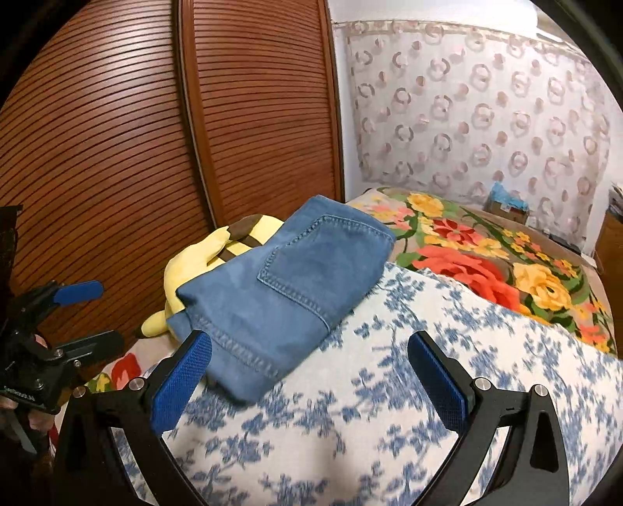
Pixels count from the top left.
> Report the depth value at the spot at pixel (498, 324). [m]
Around 0.241 m.
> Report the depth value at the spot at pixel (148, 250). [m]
Around 0.556 m.
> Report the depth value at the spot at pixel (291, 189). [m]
Around 0.917 m.
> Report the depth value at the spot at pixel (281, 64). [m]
Around 0.650 m.
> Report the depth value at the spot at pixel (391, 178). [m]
Around 1.895 m.
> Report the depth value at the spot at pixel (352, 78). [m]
Around 1.553 m.
